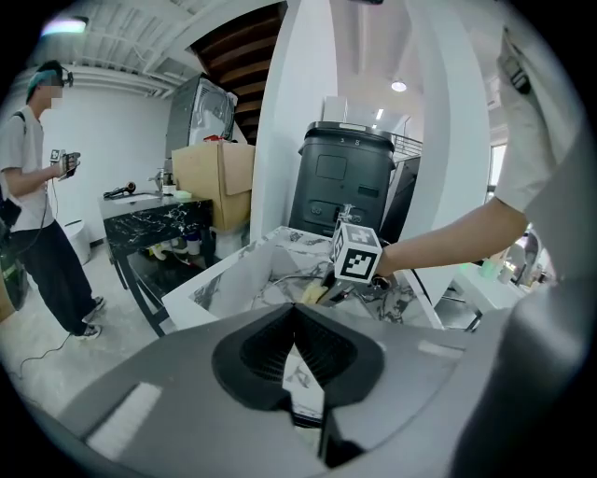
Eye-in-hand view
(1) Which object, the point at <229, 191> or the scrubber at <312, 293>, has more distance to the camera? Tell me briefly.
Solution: The point at <229, 191>, by depth.
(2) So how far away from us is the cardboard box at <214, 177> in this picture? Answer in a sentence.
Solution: Its depth is about 61.5 cm.
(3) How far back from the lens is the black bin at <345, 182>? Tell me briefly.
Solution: Maybe 71.5 cm.
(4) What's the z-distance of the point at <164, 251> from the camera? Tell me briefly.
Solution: 88.9 cm, roughly.
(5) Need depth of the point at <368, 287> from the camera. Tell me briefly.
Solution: Depth: 23.3 cm.
